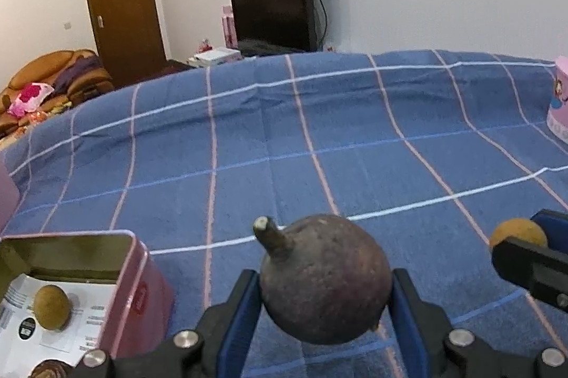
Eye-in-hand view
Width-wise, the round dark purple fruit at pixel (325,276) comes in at 0.044 metres.
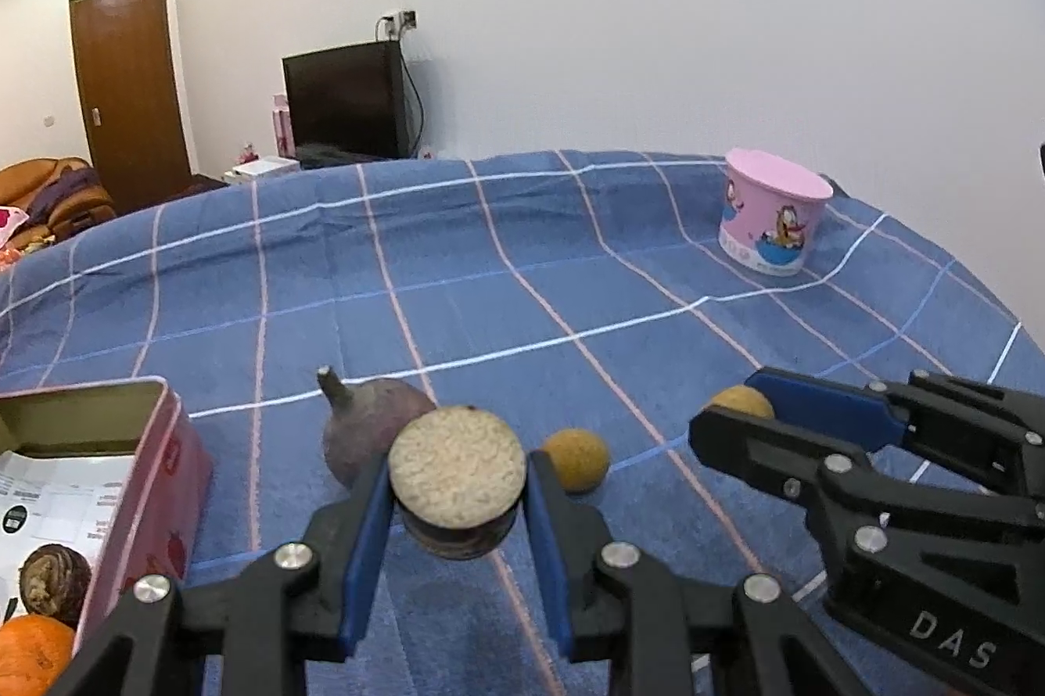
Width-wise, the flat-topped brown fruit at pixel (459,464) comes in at 0.031 metres.
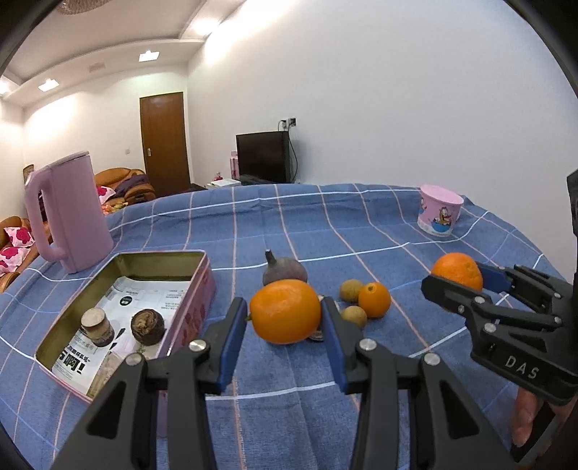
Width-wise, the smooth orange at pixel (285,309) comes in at 0.036 metres.
